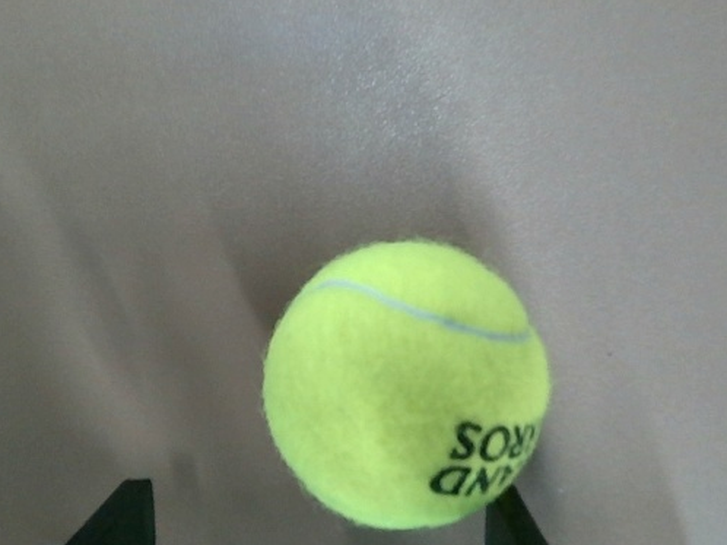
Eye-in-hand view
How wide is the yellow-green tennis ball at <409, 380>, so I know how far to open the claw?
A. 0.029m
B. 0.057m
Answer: B
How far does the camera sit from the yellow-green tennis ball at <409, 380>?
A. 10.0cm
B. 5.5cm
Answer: A
